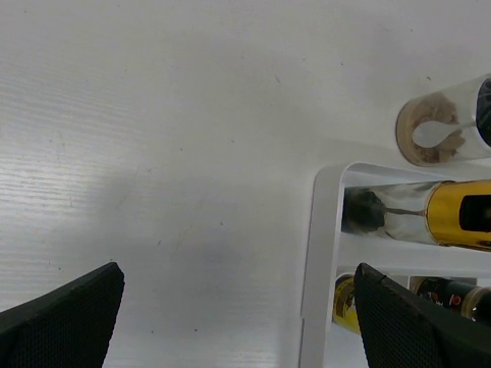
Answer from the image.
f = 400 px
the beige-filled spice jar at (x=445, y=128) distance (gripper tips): 25.6 cm.
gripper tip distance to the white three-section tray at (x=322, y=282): 18.3 cm.
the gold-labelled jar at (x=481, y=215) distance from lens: 20.8 cm.
